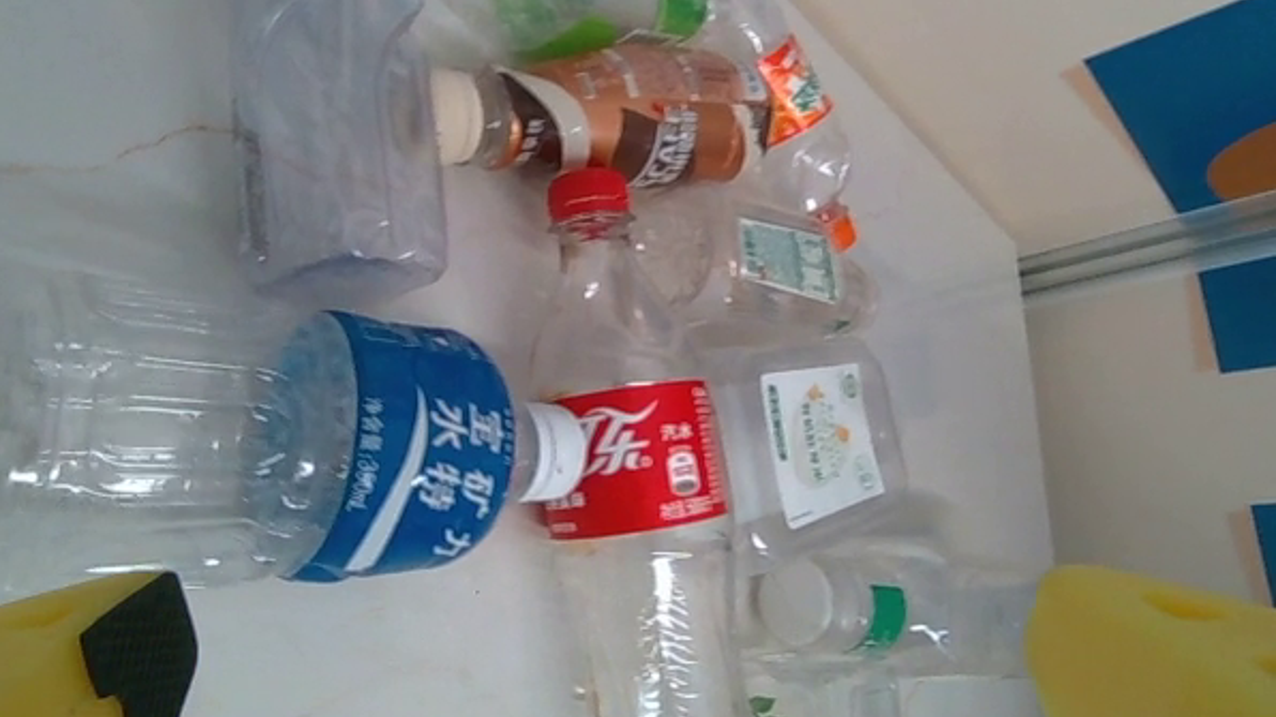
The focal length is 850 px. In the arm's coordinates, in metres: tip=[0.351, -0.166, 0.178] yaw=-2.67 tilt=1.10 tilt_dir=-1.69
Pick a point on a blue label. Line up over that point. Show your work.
Blue label: pixel (427, 486)
Spot straight below the gripper: (99, 629)
Gap right in the picture ~ 0.046 m
Gap up in the picture ~ 0.031 m
Picture right, in the arm's axes = (cos(yaw), sin(yaw)) = (cos(-2.67), sin(-2.67)) = (-0.891, -0.454)
Picture up, in the arm's axes = (-sin(yaw), cos(yaw)) = (0.454, -0.891)
Move = gap right * picture right + gap up * picture up = 0.046 * (-0.891, -0.454) + 0.031 * (0.454, -0.891) = (-0.027, -0.049) m
Target = tip + move = (0.351, -0.166) + (-0.027, -0.049) = (0.324, -0.215) m
Distance to move = sqrt((-0.027)**2 + (-0.049)**2) = 0.056 m
Lined up before moving (within 0.02 m)? 0.056 >= 0.02, so no
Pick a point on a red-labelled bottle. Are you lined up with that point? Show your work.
Red-labelled bottle: pixel (641, 534)
Spot straight below the gripper: (99, 629)
Gap right in the picture ~ 0.133 m
Gap up in the picture ~ 0.029 m
Picture right, in the arm's axes = (cos(yaw), sin(yaw)) = (cos(-2.67), sin(-2.67)) = (-0.891, -0.454)
Picture up, in the arm's axes = (-sin(yaw), cos(yaw)) = (0.454, -0.891)
Move = gap right * picture right + gap up * picture up = 0.133 * (-0.891, -0.454) + 0.029 * (0.454, -0.891) = (-0.105, -0.086) m
Target = tip + move = (0.351, -0.166) + (-0.105, -0.086) = (0.246, -0.252) m
Distance to move = sqrt((-0.105)**2 + (-0.086)**2) = 0.136 m
Lined up (within 0.02 m)? 0.136 >= 0.02, so no
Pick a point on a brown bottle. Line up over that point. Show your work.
Brown bottle: pixel (660, 116)
Spot straight below the gripper: (99, 629)
Gap right in the picture ~ 0.141 m
Gap up in the picture ~ 0.182 m
Picture right, in the arm's axes = (cos(yaw), sin(yaw)) = (cos(-2.67), sin(-2.67)) = (-0.891, -0.454)
Picture up, in the arm's axes = (-sin(yaw), cos(yaw)) = (0.454, -0.891)
Move = gap right * picture right + gap up * picture up = 0.141 * (-0.891, -0.454) + 0.182 * (0.454, -0.891) = (-0.043, -0.226) m
Target = tip + move = (0.351, -0.166) + (-0.043, -0.226) = (0.308, -0.392) m
Distance to move = sqrt((-0.043)**2 + (-0.226)**2) = 0.230 m
Lined up before moving (within 0.02 m)? 0.230 >= 0.02, so no
